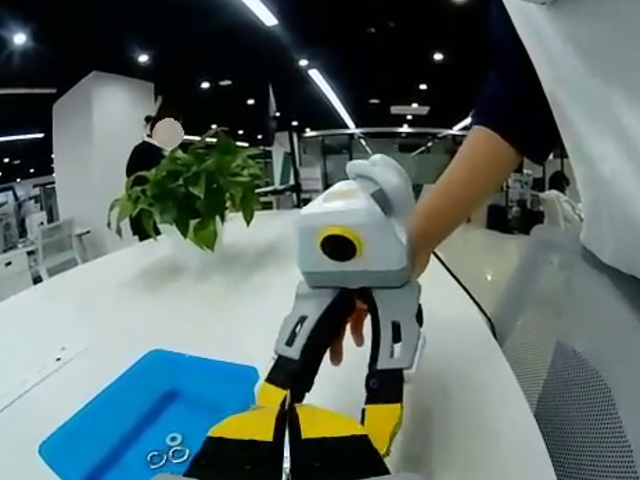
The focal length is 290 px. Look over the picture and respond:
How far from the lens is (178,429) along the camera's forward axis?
194 mm

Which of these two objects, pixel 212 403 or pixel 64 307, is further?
pixel 64 307

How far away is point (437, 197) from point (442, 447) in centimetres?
21.9

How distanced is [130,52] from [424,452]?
3.96 m

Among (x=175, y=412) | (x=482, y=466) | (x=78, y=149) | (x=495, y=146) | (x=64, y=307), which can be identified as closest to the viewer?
(x=482, y=466)

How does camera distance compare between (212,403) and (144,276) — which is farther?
(144,276)

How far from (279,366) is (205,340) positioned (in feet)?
0.72

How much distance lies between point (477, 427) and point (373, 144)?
5.96 m

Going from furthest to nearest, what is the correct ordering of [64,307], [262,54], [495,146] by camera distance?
[262,54]
[64,307]
[495,146]

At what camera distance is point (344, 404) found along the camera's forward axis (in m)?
0.24

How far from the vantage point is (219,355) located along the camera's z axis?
1.047 feet

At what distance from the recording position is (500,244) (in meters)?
4.10

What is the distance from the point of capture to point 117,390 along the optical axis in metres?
0.18

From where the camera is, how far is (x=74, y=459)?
0.367 feet

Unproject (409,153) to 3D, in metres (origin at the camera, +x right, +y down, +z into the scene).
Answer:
(1.841, -1.785, 5.624)

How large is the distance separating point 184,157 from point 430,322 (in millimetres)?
638

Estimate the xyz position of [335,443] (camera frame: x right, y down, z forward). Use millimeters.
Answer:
(6, 59, 71)

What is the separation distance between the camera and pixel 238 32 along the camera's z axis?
2.78 metres

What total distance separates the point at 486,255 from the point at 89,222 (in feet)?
16.21

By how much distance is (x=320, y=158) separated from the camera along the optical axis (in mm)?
5829

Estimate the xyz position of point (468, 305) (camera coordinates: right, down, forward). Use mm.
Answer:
(245, 99, 425)

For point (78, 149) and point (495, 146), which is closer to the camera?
point (495, 146)

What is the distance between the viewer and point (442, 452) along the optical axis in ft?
0.56
